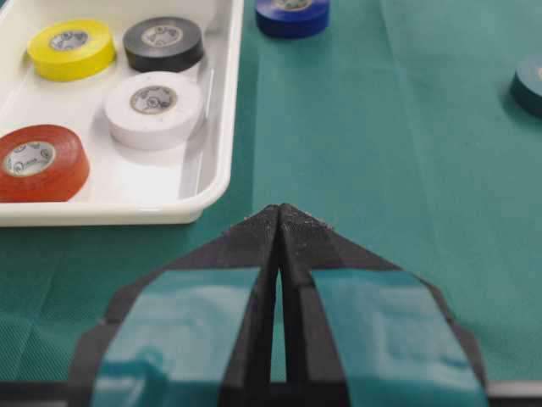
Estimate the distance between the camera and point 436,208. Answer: Roughly 13.0 inches from the viewpoint.
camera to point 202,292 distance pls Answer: Depth: 3.4 inches.
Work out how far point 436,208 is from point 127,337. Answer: About 11.2 inches.
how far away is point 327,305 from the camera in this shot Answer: Maybe 3.3 inches.
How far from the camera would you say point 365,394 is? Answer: I'd estimate 2.7 inches.
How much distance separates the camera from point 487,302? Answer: It's 11.2 inches away.
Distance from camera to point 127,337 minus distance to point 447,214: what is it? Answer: About -9.9 inches.
